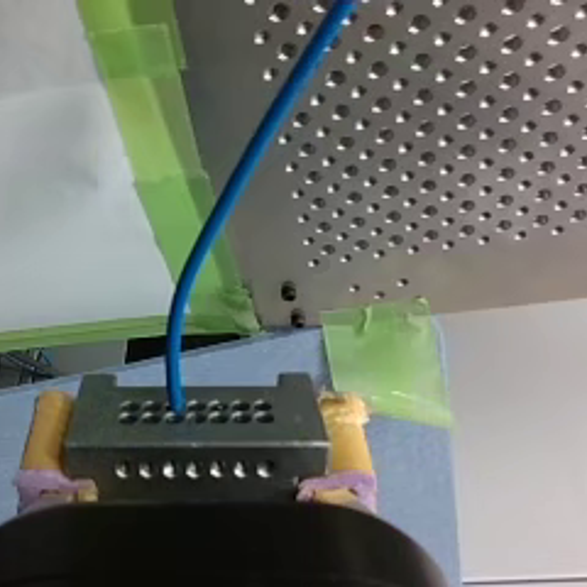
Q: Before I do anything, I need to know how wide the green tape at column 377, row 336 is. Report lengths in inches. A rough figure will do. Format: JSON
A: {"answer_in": 3}
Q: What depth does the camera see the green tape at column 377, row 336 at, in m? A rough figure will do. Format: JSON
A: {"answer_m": 0.50}
